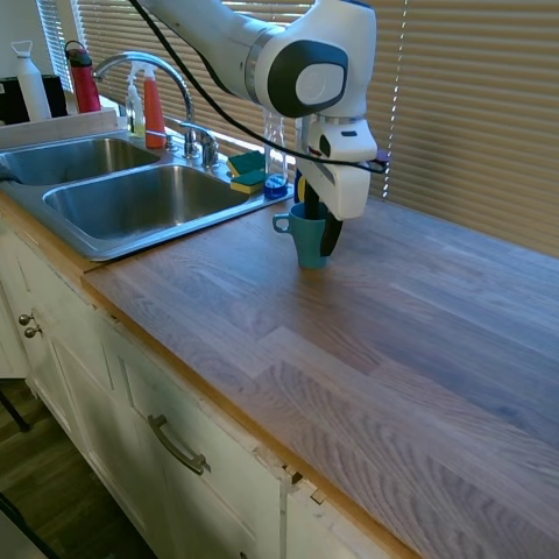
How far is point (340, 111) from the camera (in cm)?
58.4
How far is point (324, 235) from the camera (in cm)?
69.7
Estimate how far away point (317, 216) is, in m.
0.760
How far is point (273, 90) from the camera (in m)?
0.507
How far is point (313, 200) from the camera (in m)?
0.740
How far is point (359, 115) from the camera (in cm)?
59.7
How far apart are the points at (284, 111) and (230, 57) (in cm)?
10.0
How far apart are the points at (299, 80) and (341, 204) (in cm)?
16.5
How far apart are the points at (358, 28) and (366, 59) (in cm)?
3.8
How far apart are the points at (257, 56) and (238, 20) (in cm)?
8.3
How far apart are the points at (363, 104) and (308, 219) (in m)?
0.219
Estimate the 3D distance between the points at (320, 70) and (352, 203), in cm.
16.9
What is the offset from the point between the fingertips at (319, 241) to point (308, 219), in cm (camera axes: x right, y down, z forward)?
-1.9, -3.8, 1.1
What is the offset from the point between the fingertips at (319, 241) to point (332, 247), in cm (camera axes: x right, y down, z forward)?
1.7, 1.2, -4.0
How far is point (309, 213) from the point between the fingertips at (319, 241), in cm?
4.9
